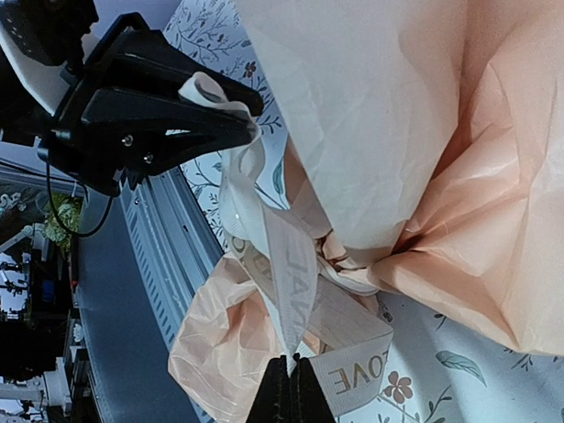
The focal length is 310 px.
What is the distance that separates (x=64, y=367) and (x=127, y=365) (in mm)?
565

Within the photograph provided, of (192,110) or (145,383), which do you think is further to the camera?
(145,383)

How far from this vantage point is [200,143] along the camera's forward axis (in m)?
0.153

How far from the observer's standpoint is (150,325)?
34.0 cm

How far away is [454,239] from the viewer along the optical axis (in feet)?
0.307

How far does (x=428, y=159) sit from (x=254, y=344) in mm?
139

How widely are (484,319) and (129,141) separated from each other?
0.551 feet

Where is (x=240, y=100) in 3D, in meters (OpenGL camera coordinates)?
(-0.019, 0.051, -0.138)

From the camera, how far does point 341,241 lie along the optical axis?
0.341 feet

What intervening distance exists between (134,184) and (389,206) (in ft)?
1.341

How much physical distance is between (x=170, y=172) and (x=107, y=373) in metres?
0.401

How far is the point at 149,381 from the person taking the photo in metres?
0.336

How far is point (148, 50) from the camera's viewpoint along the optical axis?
0.435 feet

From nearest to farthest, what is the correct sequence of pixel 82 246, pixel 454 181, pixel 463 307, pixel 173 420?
pixel 463 307 → pixel 454 181 → pixel 173 420 → pixel 82 246

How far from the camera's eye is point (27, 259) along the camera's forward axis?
2.668m

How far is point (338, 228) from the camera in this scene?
98 millimetres

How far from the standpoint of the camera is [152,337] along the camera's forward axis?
0.335 m

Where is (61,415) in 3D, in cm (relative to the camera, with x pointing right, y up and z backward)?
(-69.9, -64.4, -67.2)

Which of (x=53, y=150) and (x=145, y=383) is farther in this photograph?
(x=145, y=383)

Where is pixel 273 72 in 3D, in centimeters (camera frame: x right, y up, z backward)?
(-0.2, 3.2, -6.6)

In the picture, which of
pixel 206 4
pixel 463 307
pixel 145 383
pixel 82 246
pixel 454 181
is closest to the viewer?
pixel 463 307

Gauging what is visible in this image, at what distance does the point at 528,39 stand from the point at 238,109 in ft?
0.384

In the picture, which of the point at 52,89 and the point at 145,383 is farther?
the point at 145,383
